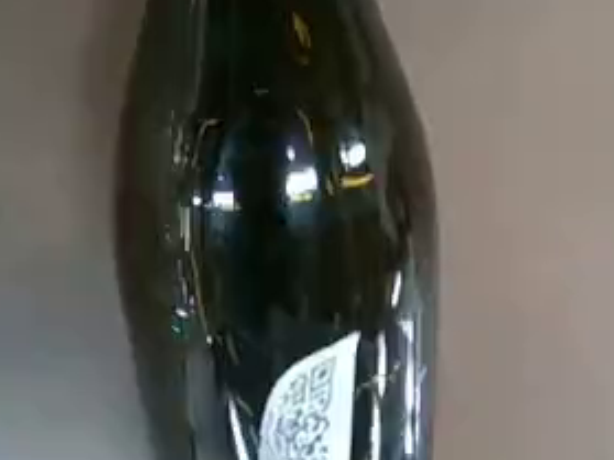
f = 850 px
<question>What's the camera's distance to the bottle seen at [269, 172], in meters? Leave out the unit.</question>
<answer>0.188</answer>
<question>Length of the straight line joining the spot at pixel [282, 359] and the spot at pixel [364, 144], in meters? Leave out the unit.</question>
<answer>0.053</answer>
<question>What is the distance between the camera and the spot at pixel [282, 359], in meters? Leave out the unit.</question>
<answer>0.196</answer>
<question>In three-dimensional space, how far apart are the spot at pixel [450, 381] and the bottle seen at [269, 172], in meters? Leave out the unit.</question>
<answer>0.173</answer>
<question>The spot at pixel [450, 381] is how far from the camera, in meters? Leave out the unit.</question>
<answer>0.331</answer>
